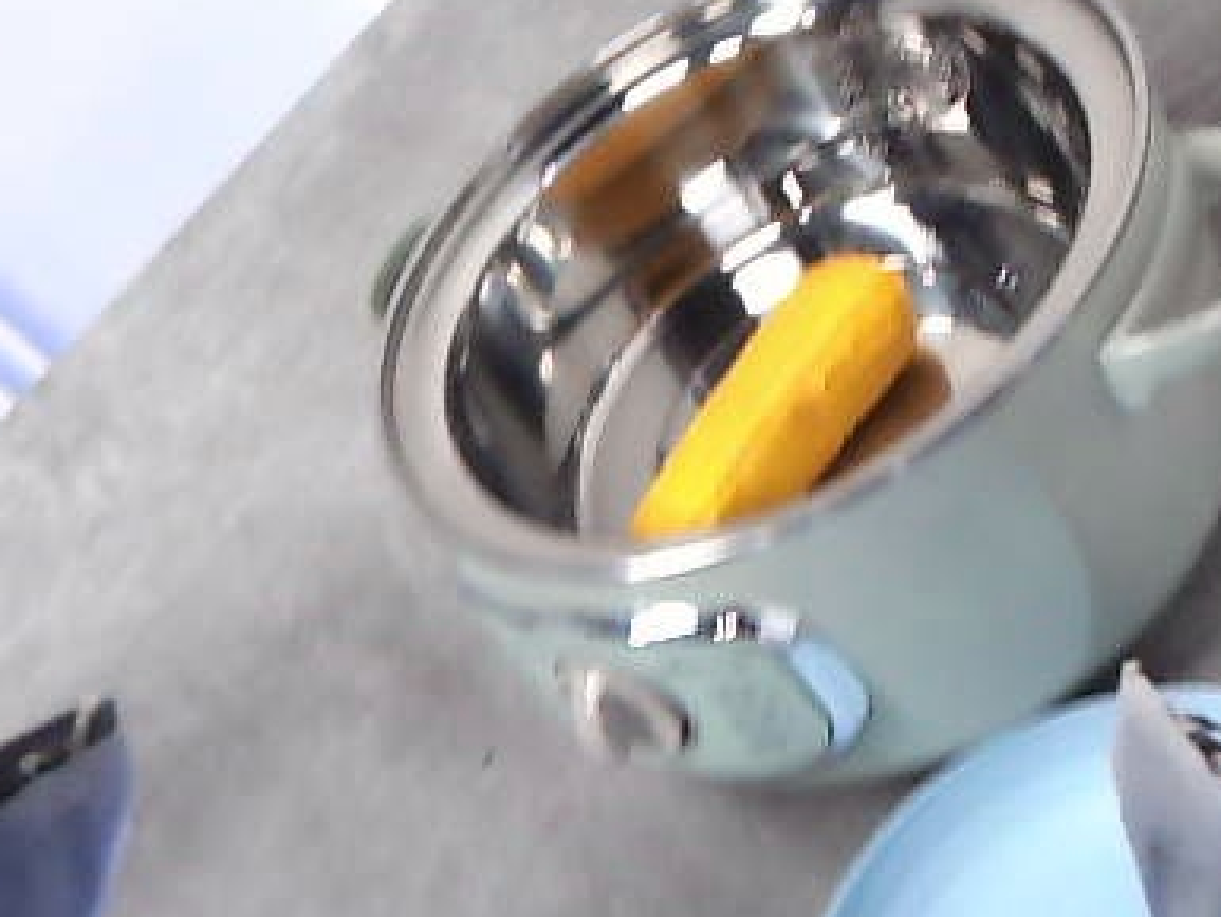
Estimate the camera-relative 3D coordinates of the steamer. Units: cm. Axes: x right, y down, z forward.

(9.8, 2.6, 36.2)

How many cm is the yellow-orange corn from the camera along each axis? The axes are x right, y down, z forward; give signed x, y, z.

(4.7, -2.3, 42.5)

